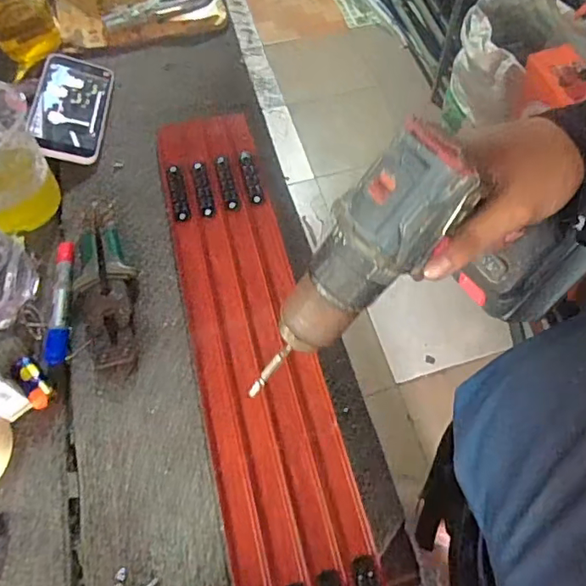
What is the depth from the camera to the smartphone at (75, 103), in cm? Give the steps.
Opposite edges: (78, 58), (58, 160)
Actual size parallel to the image plane ≈ 12.9 cm
Size in pixels = √((78 − 58)² + (160 − 58)²) = 104 px
Focal length ≈ 540 px
Depth = focal length × actual size ÷ size in pixels = 540 × 12.9 ÷ 104 = 67.0 cm
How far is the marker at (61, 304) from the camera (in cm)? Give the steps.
Opposite edges: (61, 242), (54, 367)
Actual size parallel to the image plane ≈ 12.6 cm
Size in pixels = √((61 − 54)² + (367 − 242)²) = 125 px
Depth = focal length × actual size ÷ size in pixels = 540 × 12.6 ÷ 125 = 54.4 cm
